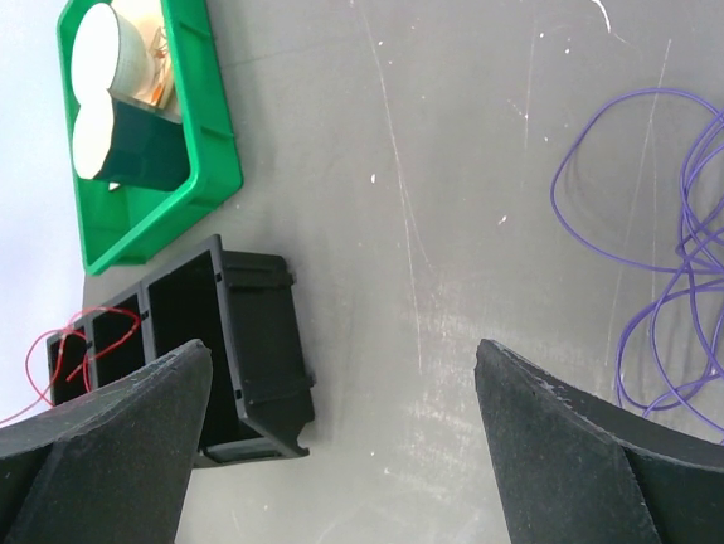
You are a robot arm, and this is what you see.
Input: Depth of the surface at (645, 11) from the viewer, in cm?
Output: roughly 27.4 cm
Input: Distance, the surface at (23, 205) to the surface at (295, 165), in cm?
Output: roughly 50.8 cm
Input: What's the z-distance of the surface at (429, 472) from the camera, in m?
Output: roughly 0.341 m
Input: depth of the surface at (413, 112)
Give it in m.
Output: roughly 0.367 m
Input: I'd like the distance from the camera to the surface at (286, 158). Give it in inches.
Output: roughly 17.8 in
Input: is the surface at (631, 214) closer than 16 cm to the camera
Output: no
